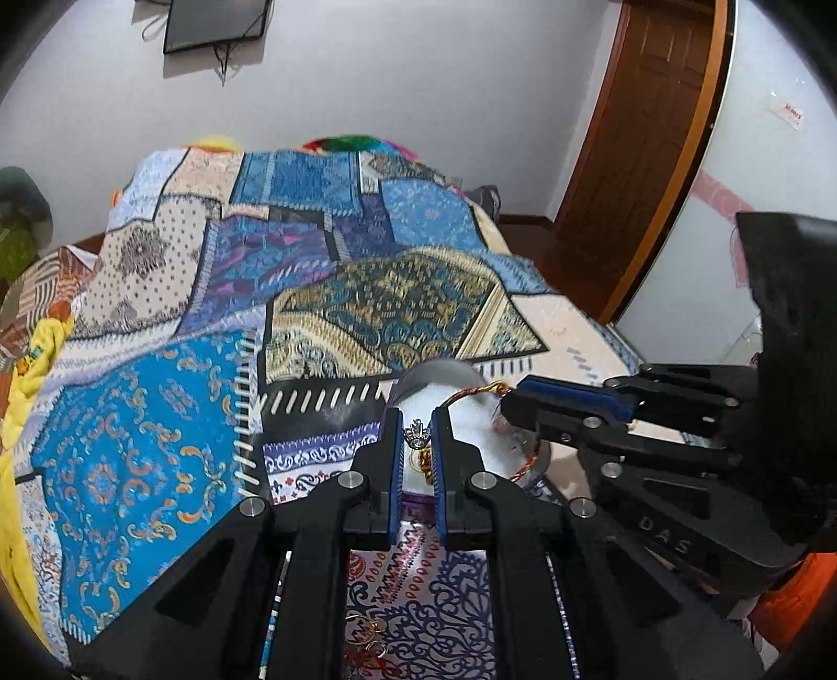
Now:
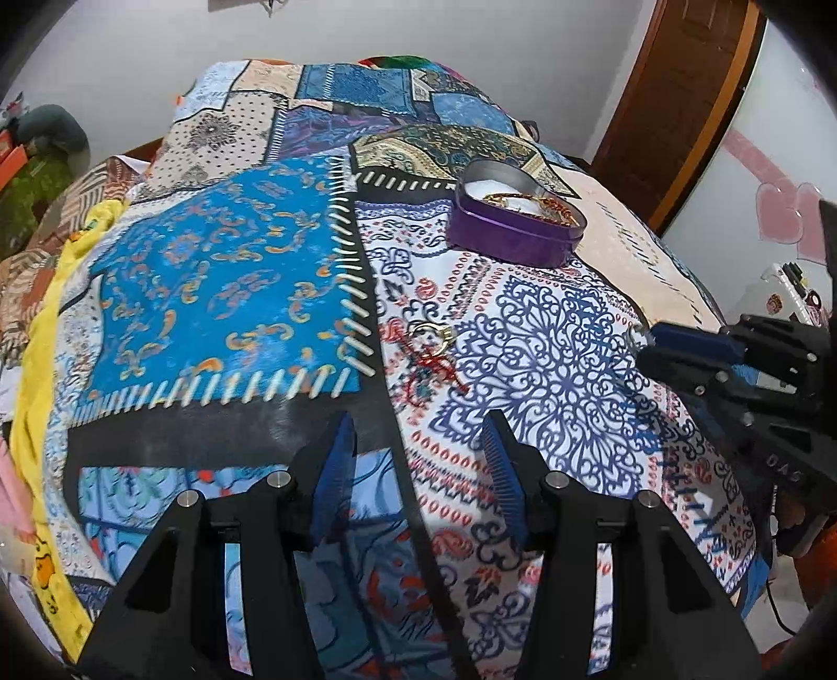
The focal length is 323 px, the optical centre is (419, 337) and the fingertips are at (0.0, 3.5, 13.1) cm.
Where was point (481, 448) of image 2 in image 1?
out of view
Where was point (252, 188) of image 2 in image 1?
[158, 397]
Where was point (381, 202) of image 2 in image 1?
[295, 438]
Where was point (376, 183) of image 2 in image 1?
[287, 408]
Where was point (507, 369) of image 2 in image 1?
[440, 656]
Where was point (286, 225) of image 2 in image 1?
[194, 472]
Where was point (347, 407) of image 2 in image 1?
out of view
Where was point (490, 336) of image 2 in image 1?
[422, 623]
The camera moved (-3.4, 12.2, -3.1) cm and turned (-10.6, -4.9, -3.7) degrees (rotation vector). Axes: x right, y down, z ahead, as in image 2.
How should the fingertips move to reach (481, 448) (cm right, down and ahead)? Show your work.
In image 1: out of view, so can't triangulate
Estimated depth ~ 13.5 cm
Right of the camera ~ 2.7 cm
Down from the camera ~ 4.9 cm
Offset = (right, down, depth) - fingertips = (2.7, 4.9, 13.5) - (0.0, 3.5, 13.1) = (2.7, 1.4, 0.4) cm
Between the fingers? maybe
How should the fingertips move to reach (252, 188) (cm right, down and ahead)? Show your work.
In image 1: (158, 397)
Lens distortion: too large to triangulate
Estimated depth ~ 22.1 cm
Right of the camera ~ -13.9 cm
Down from the camera ~ -12.4 cm
Offset = (right, down, depth) - fingertips = (-13.9, -12.4, 22.1) - (0.0, 3.5, 13.1) = (-13.9, -15.9, 9.0) cm
Between the fingers? no
